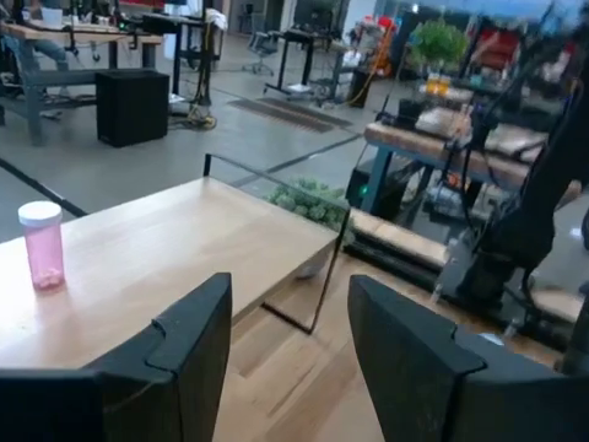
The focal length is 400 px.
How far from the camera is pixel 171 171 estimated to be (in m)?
2.99

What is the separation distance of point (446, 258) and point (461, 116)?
4.179ft

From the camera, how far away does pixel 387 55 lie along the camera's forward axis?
514.3 centimetres

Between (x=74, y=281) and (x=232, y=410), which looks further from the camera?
(x=232, y=410)

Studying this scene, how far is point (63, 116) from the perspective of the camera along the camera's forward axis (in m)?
3.70

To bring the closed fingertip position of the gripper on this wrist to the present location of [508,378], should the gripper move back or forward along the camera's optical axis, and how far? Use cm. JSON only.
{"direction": "back", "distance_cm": 5.1}

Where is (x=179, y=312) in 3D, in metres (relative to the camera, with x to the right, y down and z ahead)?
(-0.023, 0.018, 0.077)

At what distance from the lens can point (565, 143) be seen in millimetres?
493

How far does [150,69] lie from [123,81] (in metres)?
0.77

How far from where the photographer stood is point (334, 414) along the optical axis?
40.8 cm

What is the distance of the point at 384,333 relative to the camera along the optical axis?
0.09 metres

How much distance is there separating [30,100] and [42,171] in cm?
79.1

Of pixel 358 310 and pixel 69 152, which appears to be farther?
pixel 69 152

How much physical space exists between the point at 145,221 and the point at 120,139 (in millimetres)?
3199

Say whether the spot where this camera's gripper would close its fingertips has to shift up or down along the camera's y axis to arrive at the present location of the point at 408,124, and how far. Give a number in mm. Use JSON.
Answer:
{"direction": "up", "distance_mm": 449}

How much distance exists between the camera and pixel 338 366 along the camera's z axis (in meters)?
0.47

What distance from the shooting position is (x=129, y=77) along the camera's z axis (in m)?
3.11

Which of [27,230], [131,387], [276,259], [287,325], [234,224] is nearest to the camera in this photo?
[131,387]

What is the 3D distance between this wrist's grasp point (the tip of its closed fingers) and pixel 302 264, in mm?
270

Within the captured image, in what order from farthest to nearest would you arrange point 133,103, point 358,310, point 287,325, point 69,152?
point 133,103 → point 69,152 → point 287,325 → point 358,310

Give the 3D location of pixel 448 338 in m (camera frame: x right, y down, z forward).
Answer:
(0.027, 0.021, 0.072)

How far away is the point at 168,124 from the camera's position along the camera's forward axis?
3957 millimetres

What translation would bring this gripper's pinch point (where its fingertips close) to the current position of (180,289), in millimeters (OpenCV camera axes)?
(-91, 34, 199)

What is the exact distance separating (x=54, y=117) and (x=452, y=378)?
429.5 cm

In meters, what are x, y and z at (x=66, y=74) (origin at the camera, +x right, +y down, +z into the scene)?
(-1.871, -1.206, 3.108)

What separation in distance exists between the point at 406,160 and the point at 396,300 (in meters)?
2.13

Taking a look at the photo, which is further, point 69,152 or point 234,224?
point 69,152
